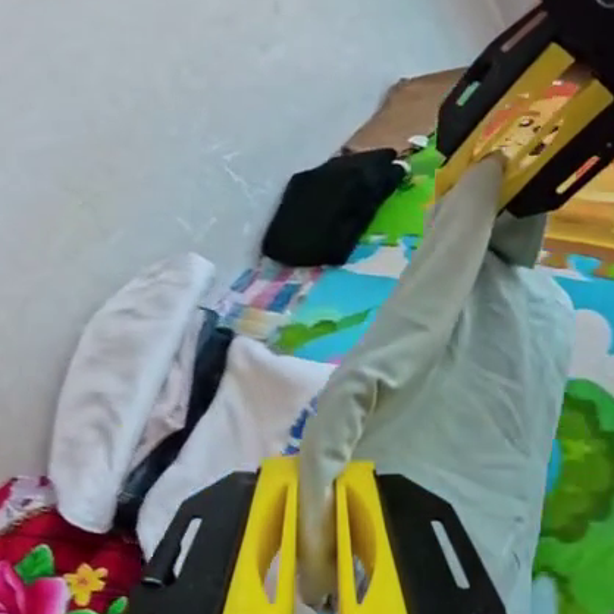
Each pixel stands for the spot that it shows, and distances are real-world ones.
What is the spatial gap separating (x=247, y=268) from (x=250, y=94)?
0.54 meters

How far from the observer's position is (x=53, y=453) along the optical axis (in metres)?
0.75

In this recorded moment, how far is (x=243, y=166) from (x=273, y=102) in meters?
0.25

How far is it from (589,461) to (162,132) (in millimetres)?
1192

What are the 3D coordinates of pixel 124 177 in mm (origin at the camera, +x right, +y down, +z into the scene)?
(-467, -365, 1044)

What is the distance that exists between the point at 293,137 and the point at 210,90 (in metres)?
0.30

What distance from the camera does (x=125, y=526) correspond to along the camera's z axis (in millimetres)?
640

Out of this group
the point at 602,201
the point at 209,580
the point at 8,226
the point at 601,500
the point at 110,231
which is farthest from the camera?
the point at 110,231

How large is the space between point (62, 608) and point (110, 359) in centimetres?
46.8

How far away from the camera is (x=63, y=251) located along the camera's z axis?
3.169 feet

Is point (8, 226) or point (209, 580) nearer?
point (209, 580)

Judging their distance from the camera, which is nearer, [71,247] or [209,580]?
[209,580]

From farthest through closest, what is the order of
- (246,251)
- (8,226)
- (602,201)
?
(246,251), (8,226), (602,201)

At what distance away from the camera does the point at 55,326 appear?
0.96 m

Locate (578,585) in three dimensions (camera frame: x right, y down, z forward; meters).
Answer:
(0.289, 0.264, 0.301)

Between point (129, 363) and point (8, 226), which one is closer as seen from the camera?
point (129, 363)

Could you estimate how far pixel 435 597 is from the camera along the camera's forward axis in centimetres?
6.3

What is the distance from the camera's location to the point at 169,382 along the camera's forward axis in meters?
0.70

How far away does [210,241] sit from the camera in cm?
121.9

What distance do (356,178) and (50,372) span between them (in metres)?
0.90

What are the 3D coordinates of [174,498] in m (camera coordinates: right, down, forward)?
(-0.219, 0.293, 0.589)

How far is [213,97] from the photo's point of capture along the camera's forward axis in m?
1.17

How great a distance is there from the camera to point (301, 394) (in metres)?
0.53
